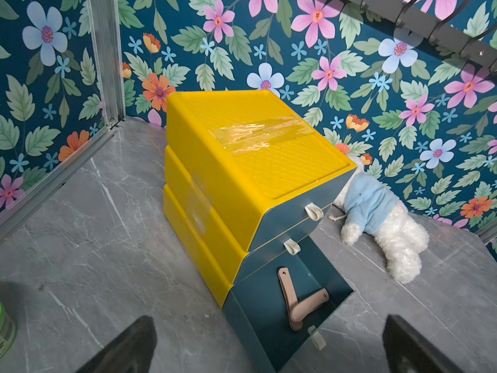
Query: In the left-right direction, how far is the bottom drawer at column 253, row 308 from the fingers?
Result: 3.2 cm to the left.
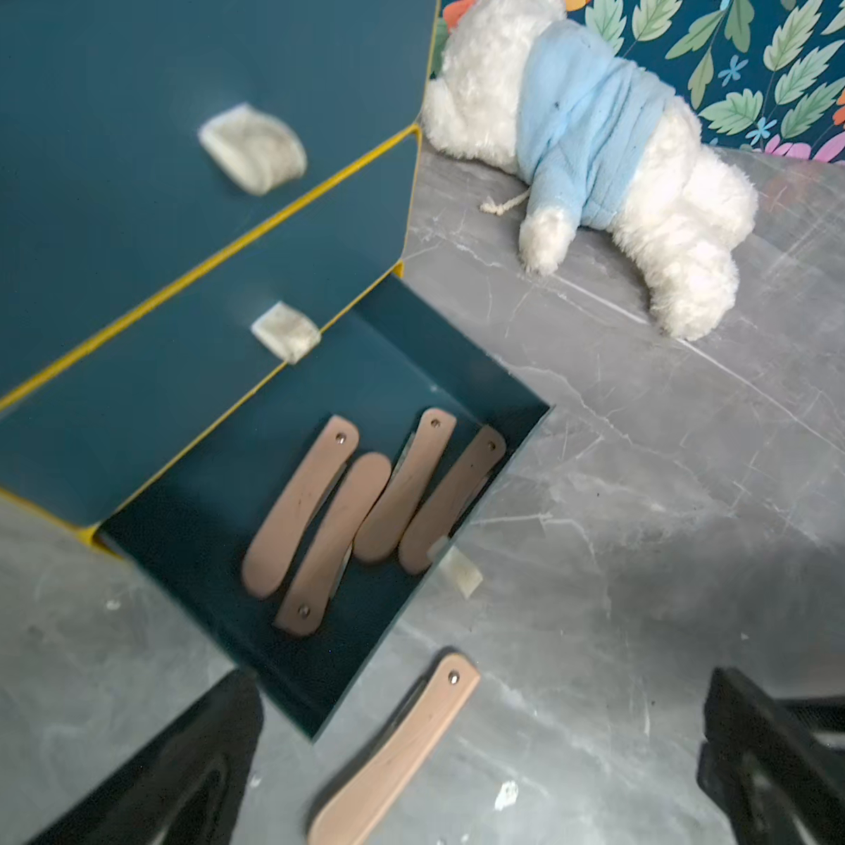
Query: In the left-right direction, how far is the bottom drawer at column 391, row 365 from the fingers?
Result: 6.9 cm to the left.
